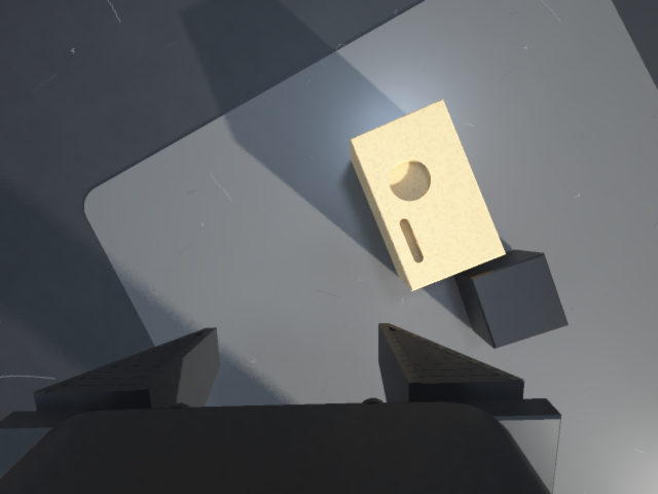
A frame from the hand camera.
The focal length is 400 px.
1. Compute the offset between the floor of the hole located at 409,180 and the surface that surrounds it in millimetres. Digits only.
5
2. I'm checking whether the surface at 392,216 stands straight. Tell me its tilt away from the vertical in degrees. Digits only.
90
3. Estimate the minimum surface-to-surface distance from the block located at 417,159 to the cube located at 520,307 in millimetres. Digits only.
8
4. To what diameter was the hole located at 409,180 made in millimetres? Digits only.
19
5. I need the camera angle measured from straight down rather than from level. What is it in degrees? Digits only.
4
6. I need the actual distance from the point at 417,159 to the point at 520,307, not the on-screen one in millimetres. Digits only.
91
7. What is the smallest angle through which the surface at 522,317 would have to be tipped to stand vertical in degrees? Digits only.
90
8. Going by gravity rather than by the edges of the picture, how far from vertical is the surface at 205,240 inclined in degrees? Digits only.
90
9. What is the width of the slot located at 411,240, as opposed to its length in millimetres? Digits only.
5
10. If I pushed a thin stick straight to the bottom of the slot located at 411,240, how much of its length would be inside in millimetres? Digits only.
5
